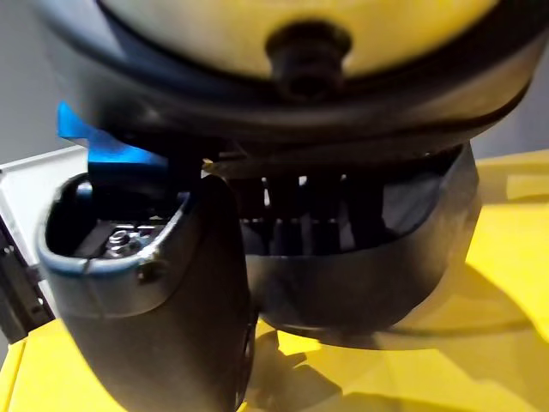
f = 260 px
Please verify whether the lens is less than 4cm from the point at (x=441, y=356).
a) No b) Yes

a) No

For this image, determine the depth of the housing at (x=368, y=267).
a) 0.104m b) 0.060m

a) 0.104m

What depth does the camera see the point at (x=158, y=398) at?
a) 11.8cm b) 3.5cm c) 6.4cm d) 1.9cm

c) 6.4cm

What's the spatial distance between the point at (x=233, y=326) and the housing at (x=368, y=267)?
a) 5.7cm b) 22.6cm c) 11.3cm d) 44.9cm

a) 5.7cm

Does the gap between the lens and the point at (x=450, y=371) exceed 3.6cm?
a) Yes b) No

a) Yes

